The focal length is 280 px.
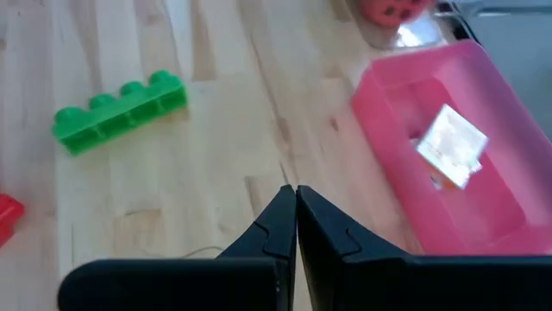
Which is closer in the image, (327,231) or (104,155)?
(327,231)

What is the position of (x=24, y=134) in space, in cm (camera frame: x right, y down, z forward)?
(-24.9, -2.0, 27.6)

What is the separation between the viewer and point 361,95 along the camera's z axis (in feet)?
1.120

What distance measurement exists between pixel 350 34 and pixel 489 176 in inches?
10.98

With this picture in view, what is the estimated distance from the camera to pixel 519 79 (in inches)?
72.26

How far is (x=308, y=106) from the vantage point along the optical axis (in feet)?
1.176

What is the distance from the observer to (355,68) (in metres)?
0.399

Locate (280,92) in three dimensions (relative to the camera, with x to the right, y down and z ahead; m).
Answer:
(0.007, -0.079, 0.357)

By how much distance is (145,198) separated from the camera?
0.913 ft

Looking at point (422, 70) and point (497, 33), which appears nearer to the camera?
point (422, 70)

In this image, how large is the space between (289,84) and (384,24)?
0.668 ft

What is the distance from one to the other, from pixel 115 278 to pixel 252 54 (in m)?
0.367

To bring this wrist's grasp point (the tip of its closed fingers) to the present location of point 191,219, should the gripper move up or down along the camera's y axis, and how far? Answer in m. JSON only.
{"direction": "down", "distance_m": 0.046}

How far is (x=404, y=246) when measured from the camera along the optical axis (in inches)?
12.42

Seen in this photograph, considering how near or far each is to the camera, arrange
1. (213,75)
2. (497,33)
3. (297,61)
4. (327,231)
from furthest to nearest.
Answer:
(497,33) → (297,61) → (213,75) → (327,231)

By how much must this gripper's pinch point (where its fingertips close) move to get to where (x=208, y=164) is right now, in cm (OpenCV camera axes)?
(-8.3, -0.8, 19.5)

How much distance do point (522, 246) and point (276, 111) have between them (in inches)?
12.50

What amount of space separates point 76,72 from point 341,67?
32.9cm

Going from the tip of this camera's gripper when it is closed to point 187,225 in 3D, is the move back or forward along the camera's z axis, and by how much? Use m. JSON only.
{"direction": "forward", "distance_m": 0.168}

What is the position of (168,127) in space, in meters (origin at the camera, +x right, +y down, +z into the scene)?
(-0.118, -0.030, 0.310)

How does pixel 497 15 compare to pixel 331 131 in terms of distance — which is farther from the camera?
pixel 497 15

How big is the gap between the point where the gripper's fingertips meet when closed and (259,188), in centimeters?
20.0

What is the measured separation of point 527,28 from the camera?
2.071m

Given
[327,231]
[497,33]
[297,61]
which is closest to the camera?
[327,231]

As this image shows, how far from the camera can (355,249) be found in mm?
61

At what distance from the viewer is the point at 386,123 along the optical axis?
12.24 inches

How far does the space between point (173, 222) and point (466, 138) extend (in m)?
0.349
